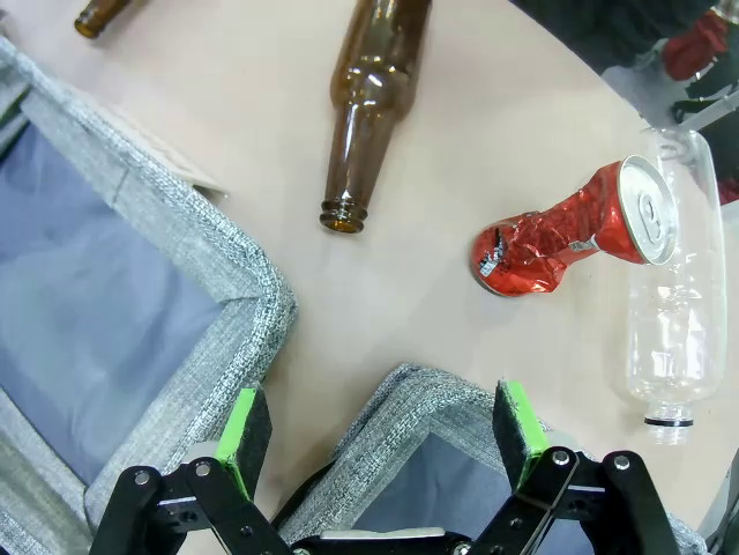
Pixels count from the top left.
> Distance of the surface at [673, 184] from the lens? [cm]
30.8
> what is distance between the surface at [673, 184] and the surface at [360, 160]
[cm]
29.5
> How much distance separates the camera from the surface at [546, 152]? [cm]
29.3
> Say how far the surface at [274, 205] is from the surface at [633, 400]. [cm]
30.6
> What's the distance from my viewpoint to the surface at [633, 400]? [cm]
28.1
